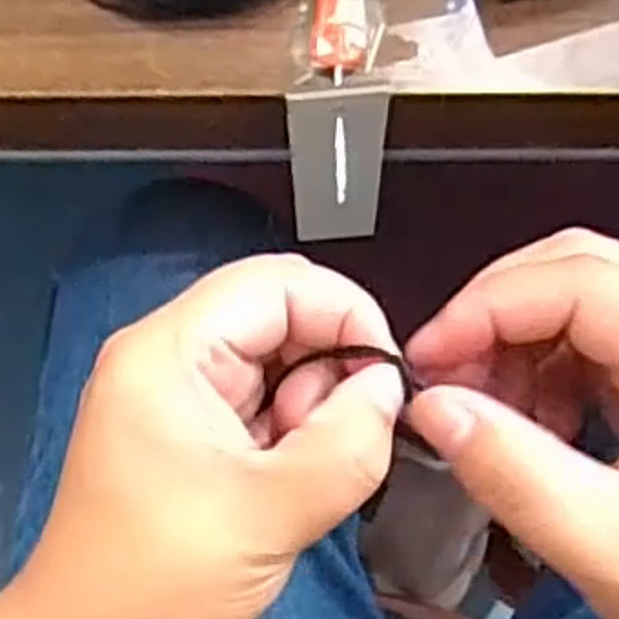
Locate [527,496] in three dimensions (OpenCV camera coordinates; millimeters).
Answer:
(47, 41, 229)

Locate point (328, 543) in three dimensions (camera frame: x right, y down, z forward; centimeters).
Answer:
(0.9, 10.5, 47.3)

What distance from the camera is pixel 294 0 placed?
34.9cm

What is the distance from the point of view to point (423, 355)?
25.3cm

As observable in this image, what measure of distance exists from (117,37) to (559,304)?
0.186 meters

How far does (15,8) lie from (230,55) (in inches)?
2.86

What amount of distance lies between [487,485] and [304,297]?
0.060m

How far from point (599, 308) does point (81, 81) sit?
19.1 cm

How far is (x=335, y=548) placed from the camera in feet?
1.571

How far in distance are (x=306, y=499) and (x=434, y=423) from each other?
0.033 metres

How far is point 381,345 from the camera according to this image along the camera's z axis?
0.252 meters

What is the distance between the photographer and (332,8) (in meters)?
0.347

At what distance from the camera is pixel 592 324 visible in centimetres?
23.5

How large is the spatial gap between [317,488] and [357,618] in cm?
27.0

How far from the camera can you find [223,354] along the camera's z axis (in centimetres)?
24.4

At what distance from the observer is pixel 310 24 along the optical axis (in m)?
0.344

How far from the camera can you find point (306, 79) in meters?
0.342

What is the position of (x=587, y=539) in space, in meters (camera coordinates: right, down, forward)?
(0.060, 0.050, 0.228)
